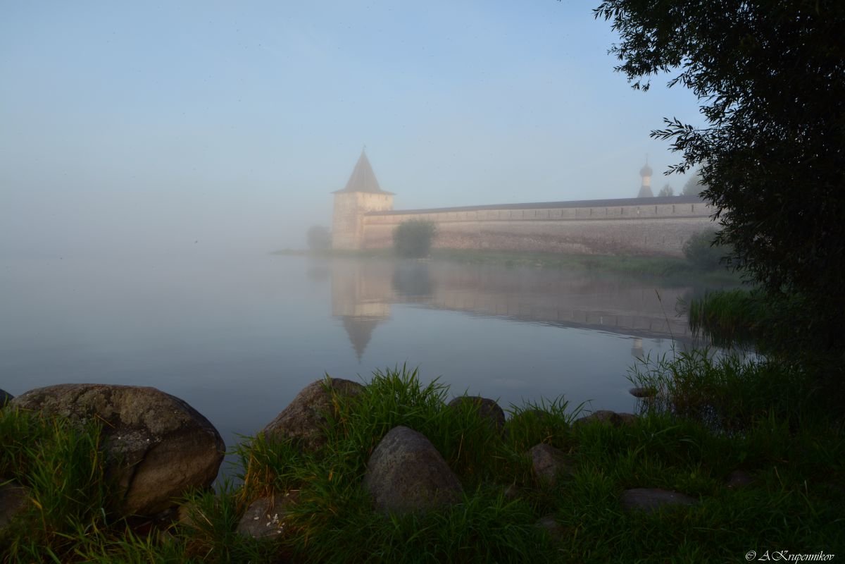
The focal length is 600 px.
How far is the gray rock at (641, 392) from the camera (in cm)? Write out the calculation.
Edge pixels: (629, 393), (657, 392)
Real size ~ 23.8 cm
Apparent size = sqrt((657 - 629)**2 + (393 - 392)**2) = 28 px
Depth = focal length * real size / apparent size = 600 * 23.8 / 28 = 510.0 cm
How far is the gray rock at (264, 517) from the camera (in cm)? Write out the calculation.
Edge pixels: (237, 532), (298, 492)
Real size ~ 29.6 cm
Apparent size = sqrt((298 - 237)**2 + (532 - 492)**2) = 73 px
Depth = focal length * real size / apparent size = 600 * 29.6 / 73 = 243.3 cm
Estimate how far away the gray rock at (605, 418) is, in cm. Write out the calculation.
Edge pixels: (576, 419), (635, 422)
Real size ~ 35.2 cm
Apparent size = sqrt((635 - 576)**2 + (422 - 419)**2) = 59 px
Depth = focal length * real size / apparent size = 600 * 35.2 / 59 = 358.0 cm
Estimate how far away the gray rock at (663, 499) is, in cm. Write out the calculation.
Edge pixels: (620, 499), (695, 500)
Real size ~ 31.2 cm
Apparent size = sqrt((695 - 620)**2 + (500 - 499)**2) = 75 px
Depth = focal length * real size / apparent size = 600 * 31.2 / 75 = 249.6 cm
